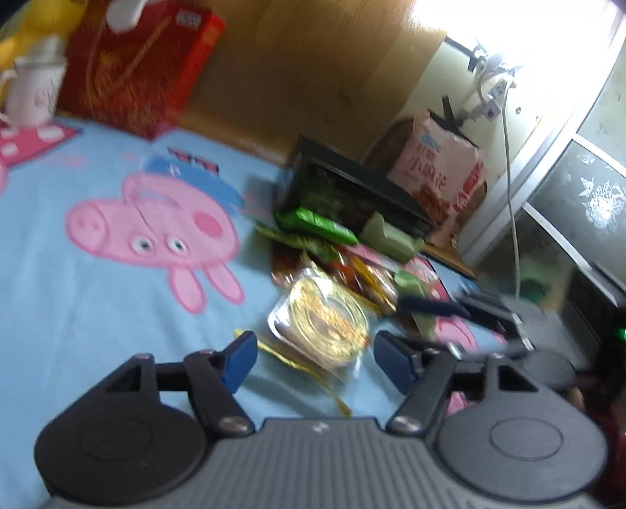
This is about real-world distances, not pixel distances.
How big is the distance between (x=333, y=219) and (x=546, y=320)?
25.8 cm

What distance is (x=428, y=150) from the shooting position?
49.9 centimetres

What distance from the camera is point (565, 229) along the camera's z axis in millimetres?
533

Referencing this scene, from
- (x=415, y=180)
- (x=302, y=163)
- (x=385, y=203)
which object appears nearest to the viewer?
(x=302, y=163)

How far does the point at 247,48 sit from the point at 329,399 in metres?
0.488

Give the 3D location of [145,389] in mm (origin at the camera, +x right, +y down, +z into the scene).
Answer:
(-50, 34, 68)

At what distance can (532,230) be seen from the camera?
2.040 feet

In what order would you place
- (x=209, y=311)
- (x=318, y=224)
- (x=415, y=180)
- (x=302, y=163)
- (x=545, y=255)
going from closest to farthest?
1. (x=209, y=311)
2. (x=318, y=224)
3. (x=302, y=163)
4. (x=415, y=180)
5. (x=545, y=255)

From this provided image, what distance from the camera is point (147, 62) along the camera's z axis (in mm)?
241

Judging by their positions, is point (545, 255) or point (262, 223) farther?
point (545, 255)

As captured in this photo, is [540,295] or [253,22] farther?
[540,295]

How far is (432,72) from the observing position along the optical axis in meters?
0.450

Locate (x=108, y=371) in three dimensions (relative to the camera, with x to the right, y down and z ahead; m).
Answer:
(-0.120, 0.057, 0.125)

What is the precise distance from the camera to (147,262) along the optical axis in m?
0.195

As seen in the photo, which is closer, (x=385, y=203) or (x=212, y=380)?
(x=212, y=380)

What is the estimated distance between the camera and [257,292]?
24.0cm

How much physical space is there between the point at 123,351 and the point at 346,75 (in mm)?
495

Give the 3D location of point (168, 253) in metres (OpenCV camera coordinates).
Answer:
(-0.123, -0.014, 0.213)

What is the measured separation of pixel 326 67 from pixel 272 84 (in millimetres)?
94

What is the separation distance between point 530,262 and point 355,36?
26.26 inches

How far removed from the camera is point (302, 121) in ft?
1.546

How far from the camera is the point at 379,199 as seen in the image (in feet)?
1.071

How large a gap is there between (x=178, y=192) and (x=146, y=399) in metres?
0.268
